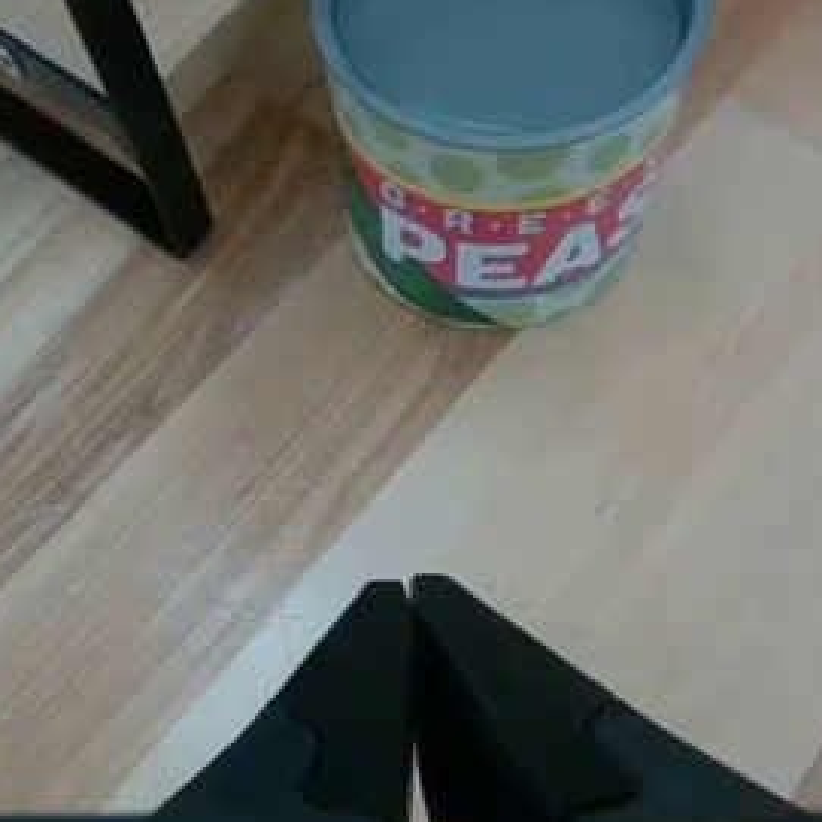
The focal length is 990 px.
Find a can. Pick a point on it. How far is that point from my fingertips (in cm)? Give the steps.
Where the fingertips would meet: pixel (404, 624), depth ≈ 11.0 cm
Can: pixel (508, 4), depth ≈ 16.7 cm
Forward = object depth − fingertip depth = 16.7 − 11.0 = 5.7 cm
Right of the fingertips ≈ 2.3 cm
Down from the fingertips ≈ -9.6 cm
Distance = √(forward² + right² + down²) = √(5.7² + 2.3² + (-9.6)²) = 11.4 cm
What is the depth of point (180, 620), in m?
0.185
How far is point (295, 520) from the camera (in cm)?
19.0
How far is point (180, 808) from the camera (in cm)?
5.9
